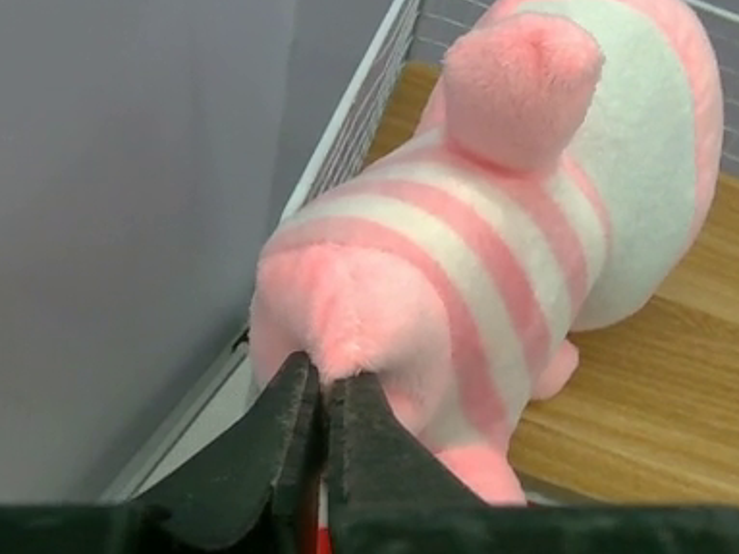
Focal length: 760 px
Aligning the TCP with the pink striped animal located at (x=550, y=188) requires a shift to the right.
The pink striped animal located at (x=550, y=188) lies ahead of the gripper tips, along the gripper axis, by 4.3 cm.
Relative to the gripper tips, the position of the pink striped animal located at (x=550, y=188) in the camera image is higher.
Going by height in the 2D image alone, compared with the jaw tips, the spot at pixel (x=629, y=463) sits lower.
